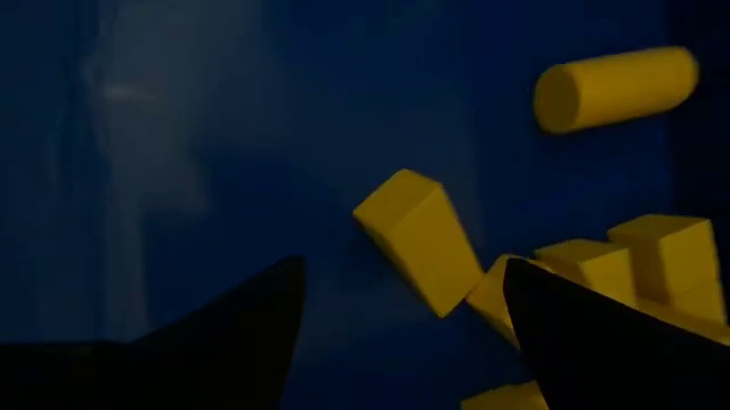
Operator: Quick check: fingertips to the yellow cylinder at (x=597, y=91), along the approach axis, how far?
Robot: ~6.6 cm
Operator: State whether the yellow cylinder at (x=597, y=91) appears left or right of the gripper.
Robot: right
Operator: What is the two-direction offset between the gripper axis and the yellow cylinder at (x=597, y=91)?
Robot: 8.6 cm to the right, then 4.7 cm up
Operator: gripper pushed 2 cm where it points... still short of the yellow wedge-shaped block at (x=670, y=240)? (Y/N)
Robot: Y
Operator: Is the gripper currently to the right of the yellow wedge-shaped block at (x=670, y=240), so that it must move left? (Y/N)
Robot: N
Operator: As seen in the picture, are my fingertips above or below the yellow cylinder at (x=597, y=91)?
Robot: below
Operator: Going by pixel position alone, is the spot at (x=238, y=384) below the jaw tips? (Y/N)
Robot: Y
